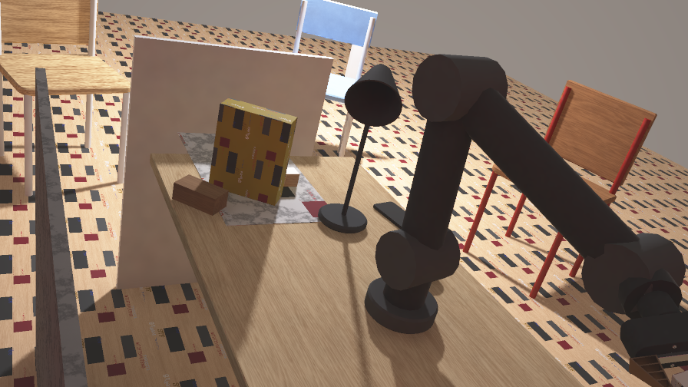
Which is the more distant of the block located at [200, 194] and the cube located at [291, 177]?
the cube
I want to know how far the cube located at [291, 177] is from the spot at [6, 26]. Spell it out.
one hundred sixty-five centimetres
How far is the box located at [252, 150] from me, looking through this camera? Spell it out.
one hundred thirty-five centimetres
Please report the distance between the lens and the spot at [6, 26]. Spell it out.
two hundred thirty-eight centimetres
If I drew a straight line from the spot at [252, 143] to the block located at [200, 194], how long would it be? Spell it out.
seventeen centimetres
